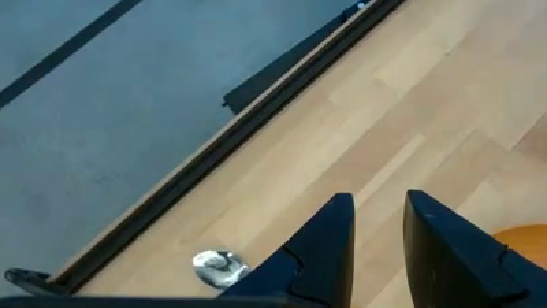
**Estimate depth: the spot at (220,108). Measure in inches. No need to be exact. Reply in plain English.**
About 63 inches from the camera.

**Compare the depth of the spot at (300,259) and the spot at (393,45); which is closer to the camera? Reply in plain English.**
That's the spot at (300,259).

**Is the spot at (73,251) further back in the scene than the spot at (227,163)? (yes/no)**
yes

**Check: the spot at (360,54) nearer than 50 inches to camera? (yes/no)**
yes

**Guess how far the spot at (89,196) is from the lens. Measure in inches. No need to be exact. Reply in plain English.**
62 inches, roughly.

